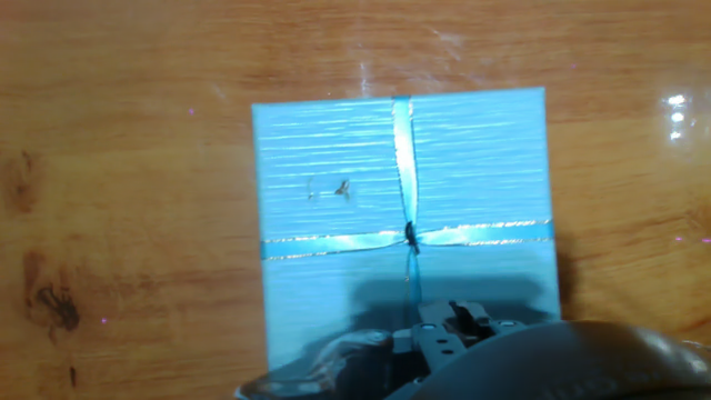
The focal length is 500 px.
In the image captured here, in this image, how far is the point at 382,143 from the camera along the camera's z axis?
10.08 inches

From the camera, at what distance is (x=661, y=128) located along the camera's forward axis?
1.079ft

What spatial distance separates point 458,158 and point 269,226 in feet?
0.336

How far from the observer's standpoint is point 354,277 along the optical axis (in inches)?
10.08

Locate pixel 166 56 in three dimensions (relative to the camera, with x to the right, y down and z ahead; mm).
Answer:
(-131, -98, 337)

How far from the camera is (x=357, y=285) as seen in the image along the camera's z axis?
0.256m

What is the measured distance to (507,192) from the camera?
0.255 m

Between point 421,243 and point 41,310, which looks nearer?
point 421,243

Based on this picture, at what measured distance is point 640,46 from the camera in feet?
1.083

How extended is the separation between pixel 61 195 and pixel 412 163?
24.2 centimetres

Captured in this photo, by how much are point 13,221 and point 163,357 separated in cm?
13.6

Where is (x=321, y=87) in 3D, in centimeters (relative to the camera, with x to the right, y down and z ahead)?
(-2.7, -7.7, 33.5)

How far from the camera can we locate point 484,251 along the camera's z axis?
0.255 metres

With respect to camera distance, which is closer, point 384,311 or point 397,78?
point 384,311

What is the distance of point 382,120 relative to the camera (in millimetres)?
256

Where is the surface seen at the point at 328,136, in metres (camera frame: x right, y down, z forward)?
(-0.018, -0.034, 0.256)

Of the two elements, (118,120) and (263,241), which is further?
(118,120)

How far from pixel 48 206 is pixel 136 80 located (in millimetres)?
103

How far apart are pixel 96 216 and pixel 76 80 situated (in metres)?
0.092

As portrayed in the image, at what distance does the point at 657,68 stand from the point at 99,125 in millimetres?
370

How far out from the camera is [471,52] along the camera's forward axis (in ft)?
1.091
